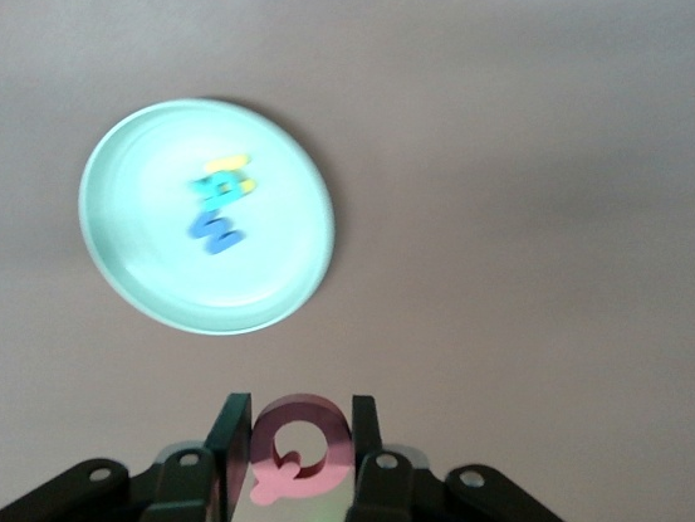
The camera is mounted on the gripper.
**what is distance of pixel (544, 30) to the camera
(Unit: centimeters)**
33.8 centimeters

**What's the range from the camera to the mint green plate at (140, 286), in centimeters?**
41.6 centimeters

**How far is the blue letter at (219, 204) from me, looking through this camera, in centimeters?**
38.8 centimeters

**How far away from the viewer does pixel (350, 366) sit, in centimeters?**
47.0 centimeters

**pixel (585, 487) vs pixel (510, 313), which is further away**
Pixel (585, 487)

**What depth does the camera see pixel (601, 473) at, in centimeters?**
52.8 centimeters

